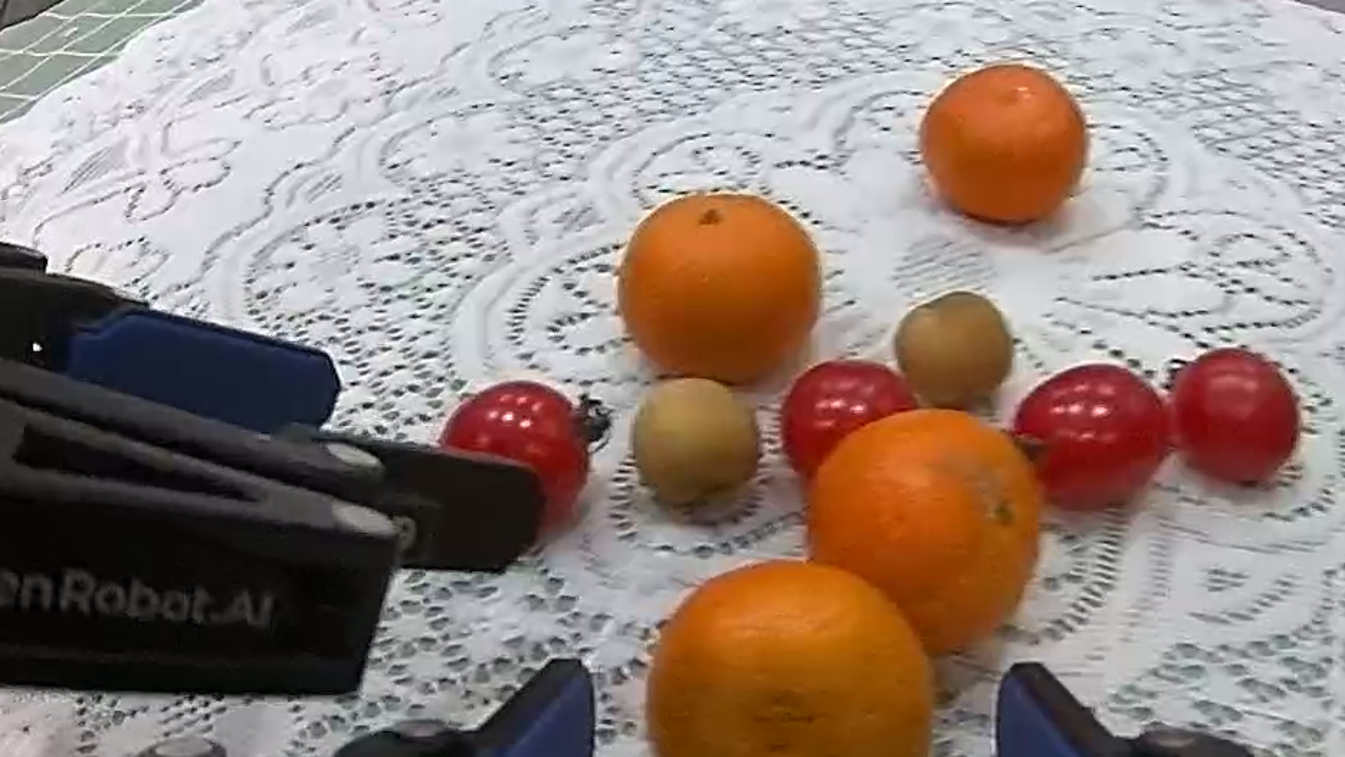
- As the camera sees it, on which side, left or right, is the red fruit at (x=1092, y=429) free to be touched without a sideways swipe also catching the brownish kiwi-like fruit at (x=692, y=429)?
- Right
- Suppose the red fruit at (x=1092, y=429) gets nudged to the left in the picture; would it end up more centred?
- Yes
